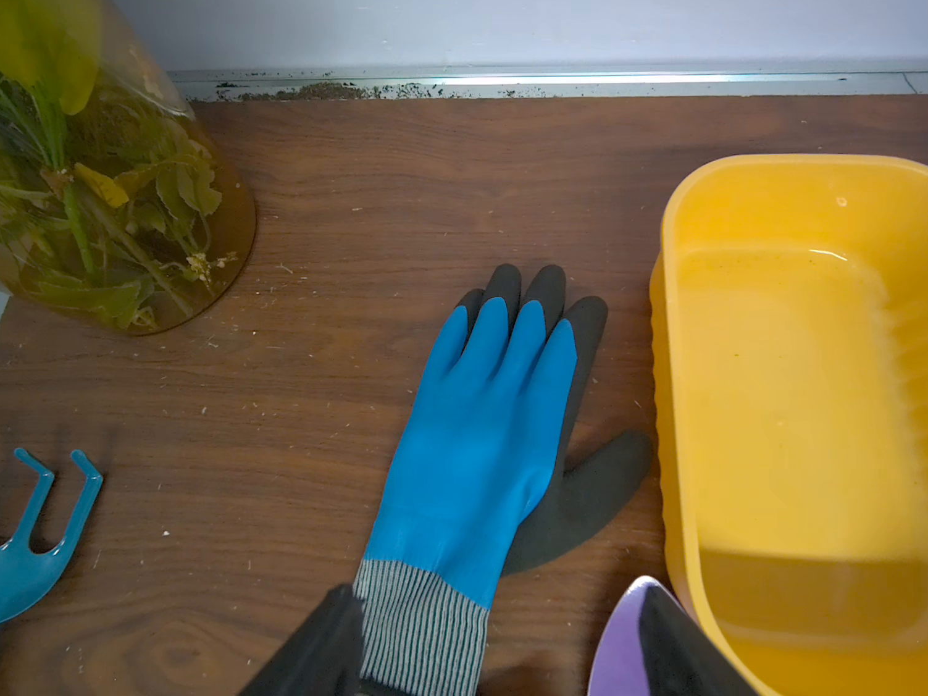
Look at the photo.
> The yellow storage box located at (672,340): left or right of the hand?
right
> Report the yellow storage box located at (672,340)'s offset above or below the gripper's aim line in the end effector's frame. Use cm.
up by 0.3
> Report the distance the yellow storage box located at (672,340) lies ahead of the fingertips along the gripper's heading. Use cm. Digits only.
11.7
